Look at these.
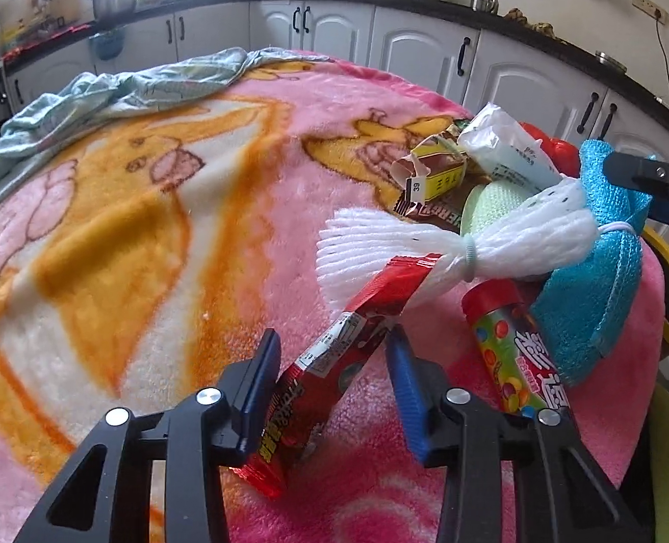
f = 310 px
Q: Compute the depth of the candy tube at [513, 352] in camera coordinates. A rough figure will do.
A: 12 centimetres
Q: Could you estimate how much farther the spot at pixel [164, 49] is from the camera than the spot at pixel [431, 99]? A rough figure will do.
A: 66 centimetres
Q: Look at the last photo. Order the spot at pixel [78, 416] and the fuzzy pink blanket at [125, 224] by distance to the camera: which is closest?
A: The spot at pixel [78, 416]
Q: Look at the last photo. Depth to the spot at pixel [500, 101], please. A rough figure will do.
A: 72 centimetres
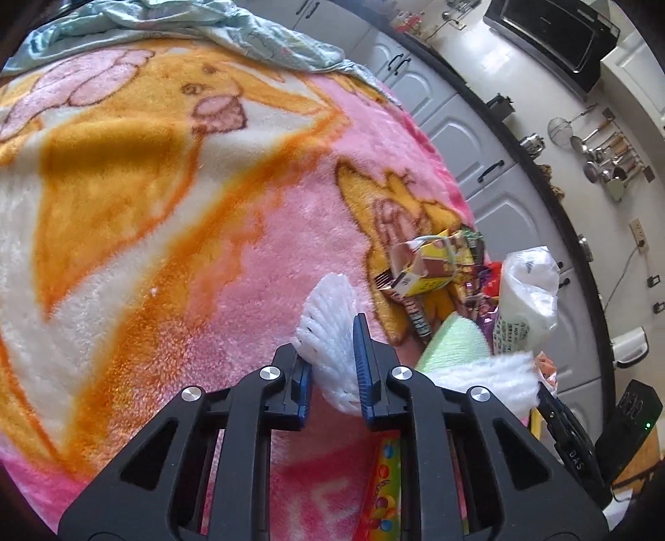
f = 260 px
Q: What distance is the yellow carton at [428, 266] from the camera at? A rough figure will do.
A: 16 centimetres
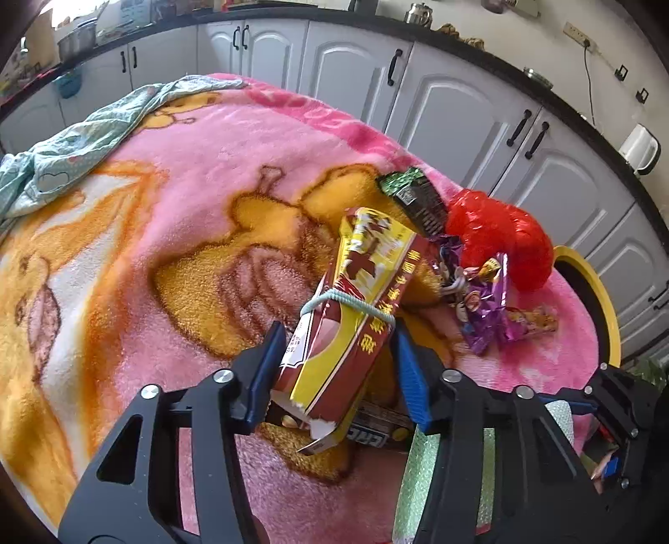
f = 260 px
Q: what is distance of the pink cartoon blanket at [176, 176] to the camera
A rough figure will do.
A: 19 centimetres
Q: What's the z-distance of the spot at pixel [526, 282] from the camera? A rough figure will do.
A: 17 centimetres
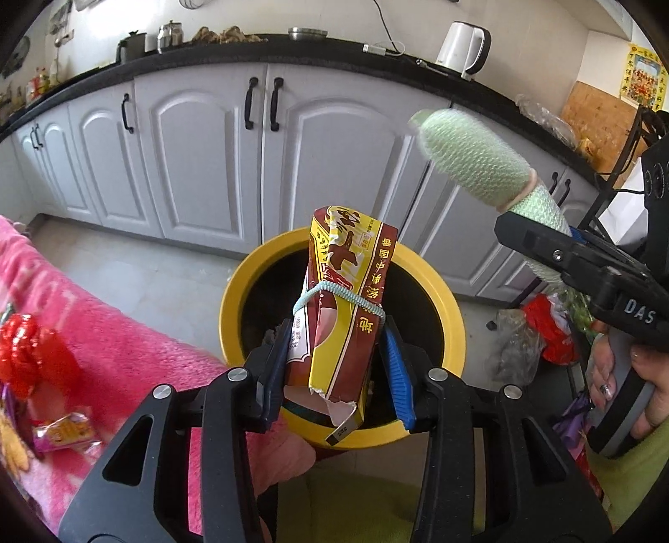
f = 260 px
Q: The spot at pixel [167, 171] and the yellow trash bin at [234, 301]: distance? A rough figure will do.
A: 61 centimetres
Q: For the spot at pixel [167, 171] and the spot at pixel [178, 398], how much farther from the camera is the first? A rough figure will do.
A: 54 centimetres
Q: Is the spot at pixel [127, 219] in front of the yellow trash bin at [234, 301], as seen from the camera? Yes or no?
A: No
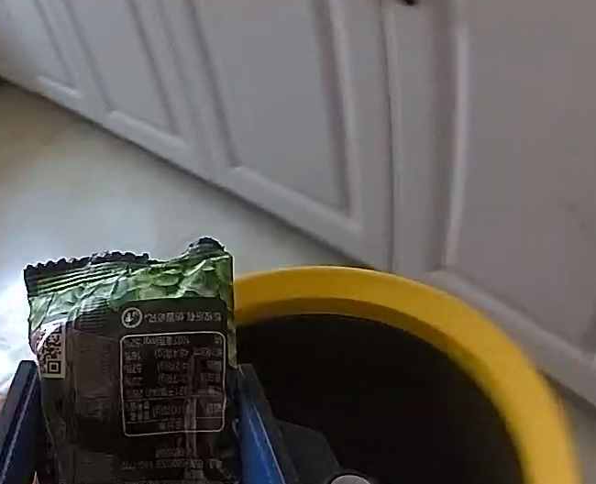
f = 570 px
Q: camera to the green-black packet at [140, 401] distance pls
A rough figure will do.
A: 11 centimetres
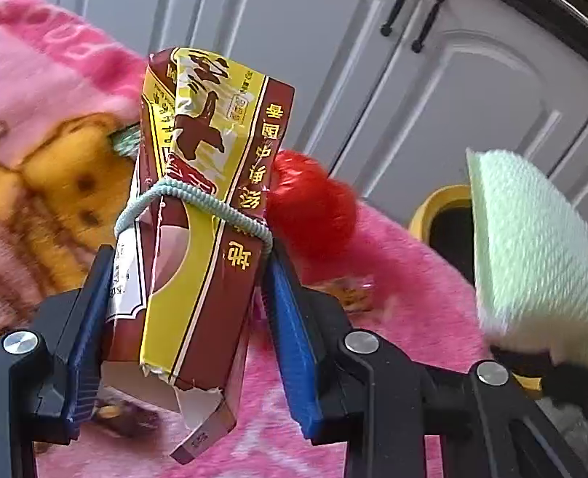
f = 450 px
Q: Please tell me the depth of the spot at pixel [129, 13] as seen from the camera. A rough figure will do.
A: 87 centimetres
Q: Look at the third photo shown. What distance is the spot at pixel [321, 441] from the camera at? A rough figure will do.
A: 8 centimetres
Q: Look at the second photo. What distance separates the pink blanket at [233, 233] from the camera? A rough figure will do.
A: 13 centimetres
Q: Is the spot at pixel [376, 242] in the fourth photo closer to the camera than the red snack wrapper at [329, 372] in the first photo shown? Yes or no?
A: No
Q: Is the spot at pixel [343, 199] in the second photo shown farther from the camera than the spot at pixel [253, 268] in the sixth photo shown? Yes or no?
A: Yes
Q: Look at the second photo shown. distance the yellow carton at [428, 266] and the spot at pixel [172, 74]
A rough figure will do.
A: 28 centimetres
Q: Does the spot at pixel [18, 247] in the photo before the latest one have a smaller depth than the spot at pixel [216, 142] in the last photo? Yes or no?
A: No
